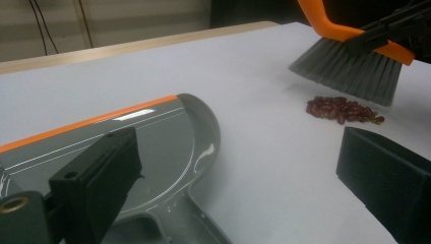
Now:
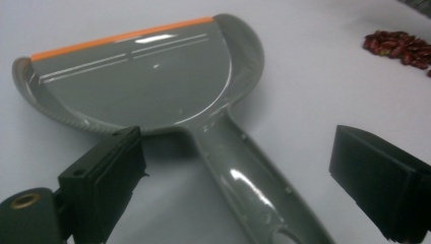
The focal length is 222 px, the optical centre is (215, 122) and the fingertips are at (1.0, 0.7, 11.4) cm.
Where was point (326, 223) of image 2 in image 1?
out of view
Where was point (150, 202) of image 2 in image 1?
out of view
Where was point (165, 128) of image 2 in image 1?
[129, 216]
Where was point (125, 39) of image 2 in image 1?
[104, 119]
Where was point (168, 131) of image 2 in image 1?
[132, 219]
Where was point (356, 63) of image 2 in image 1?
[302, 126]
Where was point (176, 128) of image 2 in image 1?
[140, 215]
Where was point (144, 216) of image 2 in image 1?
out of view
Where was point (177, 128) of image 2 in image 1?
[141, 214]
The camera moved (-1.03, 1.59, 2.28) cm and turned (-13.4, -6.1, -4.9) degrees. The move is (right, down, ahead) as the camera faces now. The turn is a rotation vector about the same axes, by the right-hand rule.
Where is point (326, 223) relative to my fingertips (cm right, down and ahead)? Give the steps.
Match in image 1: out of view, so can't triangulate
Depth by eye ≈ 12.7 cm
Right of the camera = (x - centre x) × depth / focal length = (326 - 215) × 12.7 / 222 = 6.3 cm
Down from the camera = (y - centre y) × depth / focal length = (223 - 122) × 12.7 / 222 = 5.8 cm
From the fingertips = (right, down, depth) - fingertips = (6.3, 5.8, 12.7) - (1.0, 0.7, 11.4) = (5.3, 5.1, 1.3) cm
Would closing now pinch that exact spot? no
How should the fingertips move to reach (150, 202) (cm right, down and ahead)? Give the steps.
Match in image 1: out of view, so can't triangulate
Depth by eye ≈ 12.7 cm
Right of the camera = (x - centre x) × depth / focal length = (150 - 215) × 12.7 / 222 = -3.7 cm
Down from the camera = (y - centre y) × depth / focal length = (202 - 122) × 12.7 / 222 = 4.6 cm
From the fingertips = (right, down, depth) - fingertips = (-3.7, 4.6, 12.7) - (1.0, 0.7, 11.4) = (-4.7, 3.9, 1.3) cm
Would closing now pinch that exact spot? no
